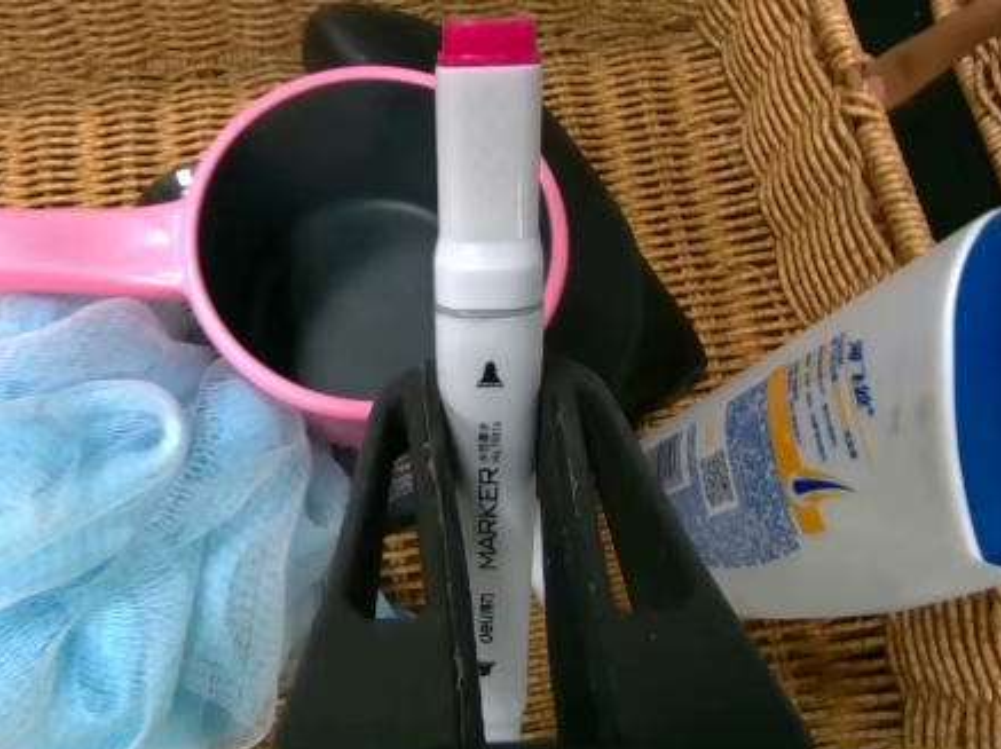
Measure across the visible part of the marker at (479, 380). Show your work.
Actual size ≈ 1.5 cm
Endpoints: (438, 380), (539, 380)
Size in pixels = 539 - 438 = 101 px
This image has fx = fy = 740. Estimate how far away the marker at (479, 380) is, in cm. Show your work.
Depth = focal length * actual size / size in pixels = 740 * 1.5 / 101 = 11.0 cm
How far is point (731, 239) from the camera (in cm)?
27.2
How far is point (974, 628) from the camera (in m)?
0.194
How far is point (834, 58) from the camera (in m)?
0.228
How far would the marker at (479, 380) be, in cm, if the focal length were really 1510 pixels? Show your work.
Depth = focal length * actual size / size in pixels = 1510 * 1.5 / 101 = 22.4 cm
